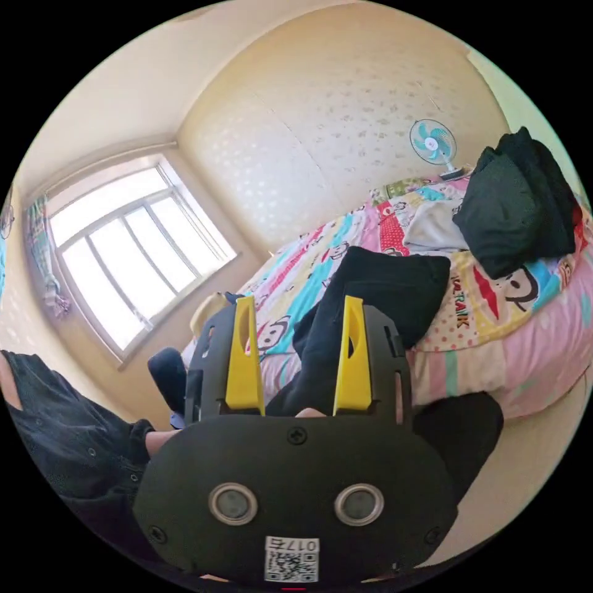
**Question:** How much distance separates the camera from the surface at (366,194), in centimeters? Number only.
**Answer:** 141.8

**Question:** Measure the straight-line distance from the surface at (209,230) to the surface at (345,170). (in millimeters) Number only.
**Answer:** 1874

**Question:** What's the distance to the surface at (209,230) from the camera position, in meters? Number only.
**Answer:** 2.110

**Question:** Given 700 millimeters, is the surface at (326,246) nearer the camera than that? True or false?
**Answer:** False.

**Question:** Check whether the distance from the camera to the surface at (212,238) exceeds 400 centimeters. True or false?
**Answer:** False.

